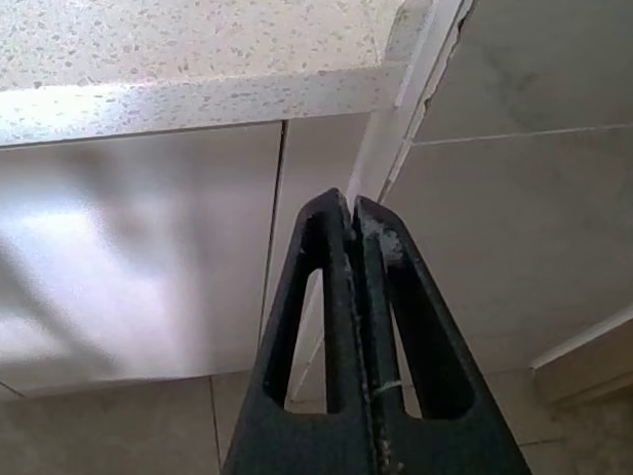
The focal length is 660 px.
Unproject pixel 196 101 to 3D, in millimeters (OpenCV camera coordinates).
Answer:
(-62, -69, 334)

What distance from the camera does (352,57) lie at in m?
0.337

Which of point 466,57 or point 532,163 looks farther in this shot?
point 532,163

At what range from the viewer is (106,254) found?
564 mm

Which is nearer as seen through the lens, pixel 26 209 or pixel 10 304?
pixel 26 209

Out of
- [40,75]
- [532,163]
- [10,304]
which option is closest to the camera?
[40,75]

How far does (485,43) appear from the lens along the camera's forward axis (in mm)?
304

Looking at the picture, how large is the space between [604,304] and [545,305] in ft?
0.330

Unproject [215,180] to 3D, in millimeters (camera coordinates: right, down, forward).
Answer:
(-71, -39, 454)

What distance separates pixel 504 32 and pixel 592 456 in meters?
1.153

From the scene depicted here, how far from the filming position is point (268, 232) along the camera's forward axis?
567mm

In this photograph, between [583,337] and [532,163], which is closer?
[532,163]

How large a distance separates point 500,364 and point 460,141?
94.4 cm

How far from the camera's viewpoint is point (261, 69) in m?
0.326

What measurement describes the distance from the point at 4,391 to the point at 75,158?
831 millimetres

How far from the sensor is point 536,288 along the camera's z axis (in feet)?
2.526

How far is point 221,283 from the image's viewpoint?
27.16 inches

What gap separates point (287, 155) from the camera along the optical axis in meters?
0.440

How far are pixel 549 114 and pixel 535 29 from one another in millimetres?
88

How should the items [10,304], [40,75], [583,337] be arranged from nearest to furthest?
1. [40,75]
2. [10,304]
3. [583,337]

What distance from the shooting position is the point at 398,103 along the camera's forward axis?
369mm

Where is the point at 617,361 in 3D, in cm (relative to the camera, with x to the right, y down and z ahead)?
(44.6, 18.6, 100.3)

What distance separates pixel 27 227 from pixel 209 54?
242mm
